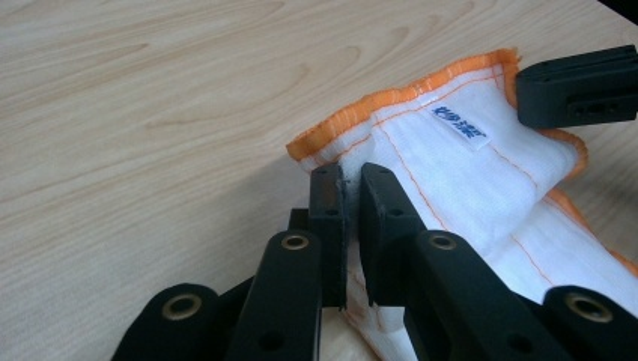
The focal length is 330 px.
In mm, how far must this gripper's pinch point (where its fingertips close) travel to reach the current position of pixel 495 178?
54

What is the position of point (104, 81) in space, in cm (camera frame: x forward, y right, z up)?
(17.3, -11.5, 5.3)

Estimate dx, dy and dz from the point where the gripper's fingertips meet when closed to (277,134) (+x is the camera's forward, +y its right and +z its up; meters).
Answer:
(0.060, -0.032, 0.032)

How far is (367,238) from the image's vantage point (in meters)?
0.085

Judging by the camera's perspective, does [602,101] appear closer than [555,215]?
Yes

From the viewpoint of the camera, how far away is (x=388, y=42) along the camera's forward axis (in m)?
0.229

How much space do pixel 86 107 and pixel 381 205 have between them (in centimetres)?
16.3

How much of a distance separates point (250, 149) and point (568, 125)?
141 mm

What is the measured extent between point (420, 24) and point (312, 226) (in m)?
0.227

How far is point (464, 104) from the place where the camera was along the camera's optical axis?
0.455ft

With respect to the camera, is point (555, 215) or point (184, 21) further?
point (184, 21)

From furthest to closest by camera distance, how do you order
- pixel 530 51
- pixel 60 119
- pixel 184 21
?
pixel 530 51 > pixel 184 21 > pixel 60 119

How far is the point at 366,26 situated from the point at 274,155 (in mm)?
132

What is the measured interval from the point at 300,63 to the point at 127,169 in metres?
0.115

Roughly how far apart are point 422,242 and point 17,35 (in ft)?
0.782

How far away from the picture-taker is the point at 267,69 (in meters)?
0.197

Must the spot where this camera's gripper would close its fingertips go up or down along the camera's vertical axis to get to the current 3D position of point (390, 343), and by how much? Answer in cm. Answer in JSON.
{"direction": "down", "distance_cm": 4.4}

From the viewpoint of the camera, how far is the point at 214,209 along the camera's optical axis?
0.147 metres

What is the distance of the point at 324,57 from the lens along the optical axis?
21.0cm

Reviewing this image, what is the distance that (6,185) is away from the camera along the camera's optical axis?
0.138m

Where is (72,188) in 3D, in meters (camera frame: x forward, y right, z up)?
(0.142, -0.108, -0.003)

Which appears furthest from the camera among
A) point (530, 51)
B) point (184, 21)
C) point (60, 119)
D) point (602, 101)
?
point (530, 51)

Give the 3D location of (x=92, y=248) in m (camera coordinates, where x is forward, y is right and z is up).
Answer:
(0.130, -0.091, -0.027)

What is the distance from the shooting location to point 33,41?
0.180m

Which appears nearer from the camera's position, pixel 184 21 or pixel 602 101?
pixel 602 101

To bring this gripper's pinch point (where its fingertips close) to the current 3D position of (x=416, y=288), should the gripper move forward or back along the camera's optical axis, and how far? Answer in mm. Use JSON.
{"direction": "back", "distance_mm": 42}

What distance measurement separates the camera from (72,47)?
0.182 metres
